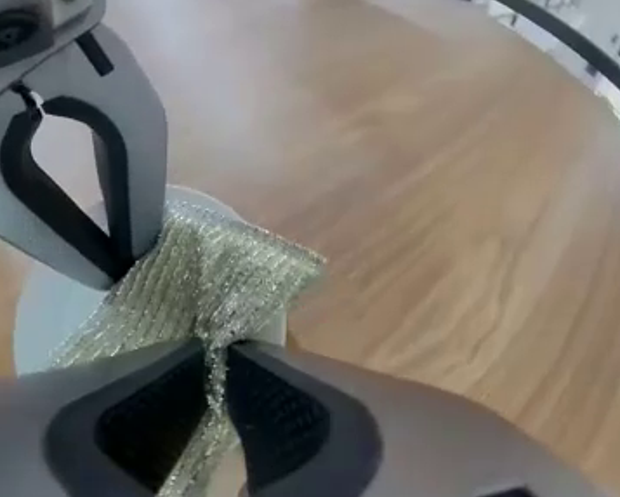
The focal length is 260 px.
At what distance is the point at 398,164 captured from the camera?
6.57 inches

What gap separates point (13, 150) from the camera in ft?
0.16

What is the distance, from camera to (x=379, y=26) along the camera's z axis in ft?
0.82

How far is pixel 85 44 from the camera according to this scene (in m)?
0.05

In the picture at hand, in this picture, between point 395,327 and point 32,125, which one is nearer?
point 32,125

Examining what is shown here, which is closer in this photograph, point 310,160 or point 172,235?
point 172,235

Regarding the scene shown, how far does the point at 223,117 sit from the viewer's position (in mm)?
180

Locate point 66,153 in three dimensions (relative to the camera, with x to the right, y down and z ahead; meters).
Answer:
(-0.217, -0.085, 0.161)

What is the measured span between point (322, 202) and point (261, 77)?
14.0 centimetres

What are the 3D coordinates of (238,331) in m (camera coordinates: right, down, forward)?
(-0.028, 0.035, 0.107)

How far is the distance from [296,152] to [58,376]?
0.17 meters

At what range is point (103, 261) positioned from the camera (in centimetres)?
9.3

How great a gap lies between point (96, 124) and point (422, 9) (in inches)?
16.54

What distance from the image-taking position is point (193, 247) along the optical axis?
0.12 metres

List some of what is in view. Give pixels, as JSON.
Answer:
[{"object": "green-gold mesh cloth", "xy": [212, 270]}, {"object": "plate", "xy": [51, 318]}]

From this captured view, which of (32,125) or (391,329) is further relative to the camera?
(391,329)

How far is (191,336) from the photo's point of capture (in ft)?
0.35

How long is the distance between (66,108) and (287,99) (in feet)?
0.54
